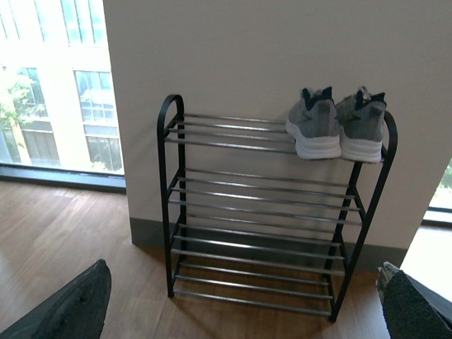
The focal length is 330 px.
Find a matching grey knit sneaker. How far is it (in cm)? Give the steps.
Pixel: (312, 124)
Endpoints: (311, 90), (315, 159)
Size in pixels = √((315 − 311)² + (159 − 90)²) = 69 px
Physical size ≈ 12.8 cm
Depth = focal length × physical size ÷ size in pixels = 330 × 12.8 ÷ 69 = 61.2 cm
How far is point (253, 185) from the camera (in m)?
0.906
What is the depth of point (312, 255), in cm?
99.4
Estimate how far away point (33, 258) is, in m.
1.065
